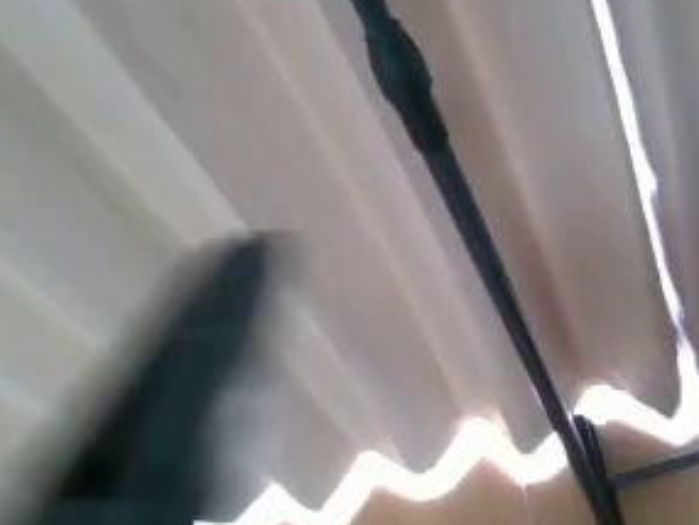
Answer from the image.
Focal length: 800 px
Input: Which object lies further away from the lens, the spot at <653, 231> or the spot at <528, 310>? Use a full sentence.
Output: Given the spot at <653, 231> and the spot at <528, 310>, the farther one from the lens is the spot at <528, 310>.
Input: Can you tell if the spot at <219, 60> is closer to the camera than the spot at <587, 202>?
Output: yes
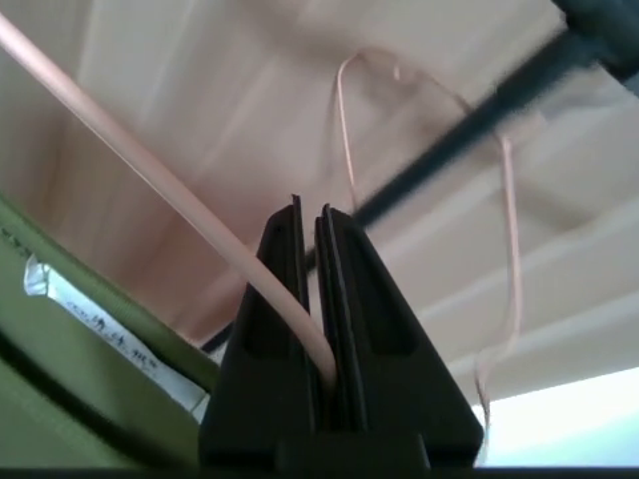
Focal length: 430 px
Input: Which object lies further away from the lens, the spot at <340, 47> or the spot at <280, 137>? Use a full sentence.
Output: Given the spot at <340, 47> and the spot at <280, 137>, the farther one from the lens is the spot at <280, 137>.
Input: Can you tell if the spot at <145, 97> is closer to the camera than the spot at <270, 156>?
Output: yes
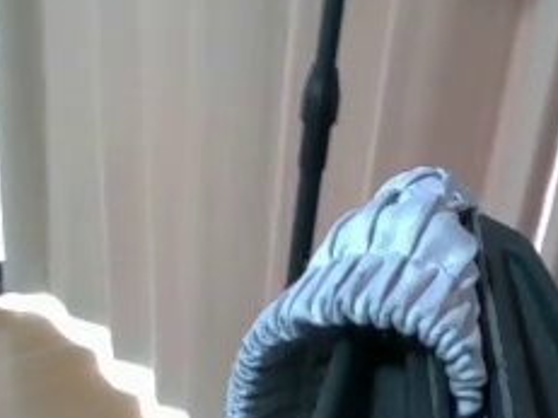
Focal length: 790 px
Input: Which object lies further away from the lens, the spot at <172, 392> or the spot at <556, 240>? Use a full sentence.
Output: Given the spot at <172, 392> and the spot at <556, 240>, the farther one from the lens is the spot at <172, 392>.
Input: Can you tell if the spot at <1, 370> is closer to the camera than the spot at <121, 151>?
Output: no
